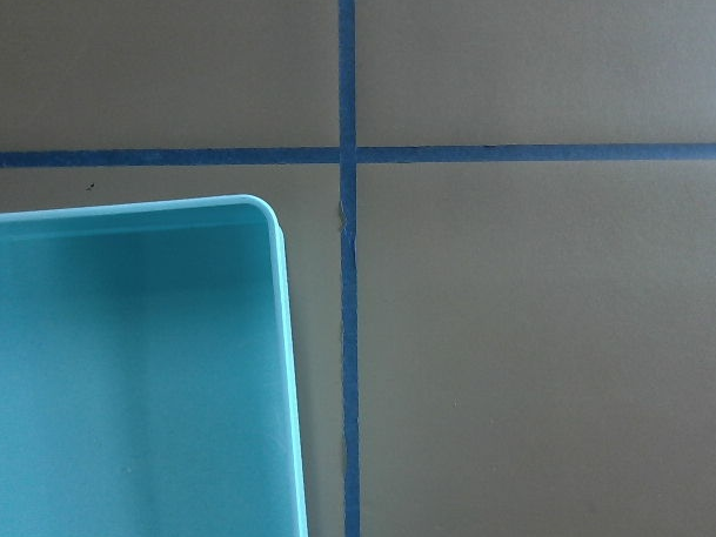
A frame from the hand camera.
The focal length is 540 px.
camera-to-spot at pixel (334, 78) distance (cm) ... 34
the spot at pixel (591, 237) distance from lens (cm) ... 35
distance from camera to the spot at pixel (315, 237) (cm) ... 35
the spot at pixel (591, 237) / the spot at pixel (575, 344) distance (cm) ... 7
